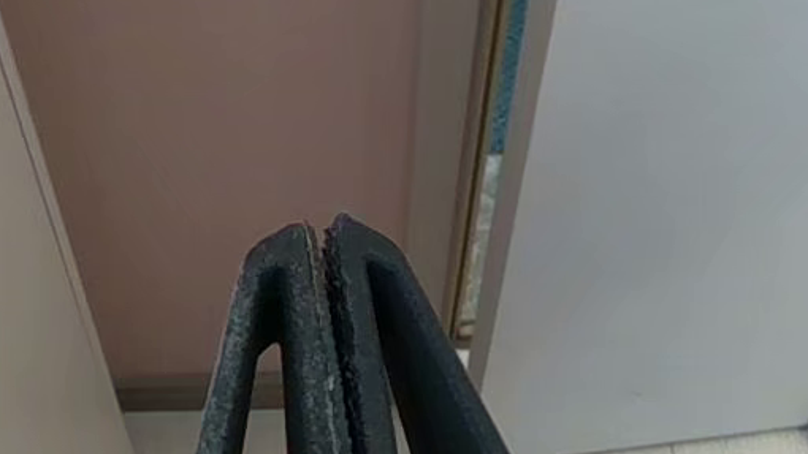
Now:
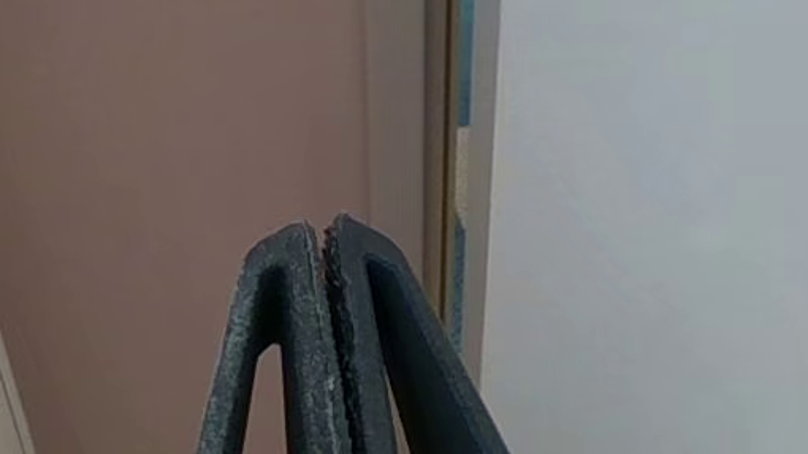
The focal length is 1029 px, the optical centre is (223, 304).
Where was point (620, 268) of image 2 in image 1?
[700, 16]
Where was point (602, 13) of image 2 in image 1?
out of view
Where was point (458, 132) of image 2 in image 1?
out of view
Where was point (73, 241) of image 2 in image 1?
out of view
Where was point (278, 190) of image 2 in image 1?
out of view
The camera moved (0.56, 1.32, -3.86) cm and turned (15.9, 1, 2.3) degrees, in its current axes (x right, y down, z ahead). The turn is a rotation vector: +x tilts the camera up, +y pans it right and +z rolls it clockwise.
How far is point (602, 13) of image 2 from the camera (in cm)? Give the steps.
Match in image 1: out of view, so can't triangulate
Depth by eye ~ 52.2 cm
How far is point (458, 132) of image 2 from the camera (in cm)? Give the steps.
Match in image 1: out of view, so can't triangulate
Depth by eye ~ 57.7 cm
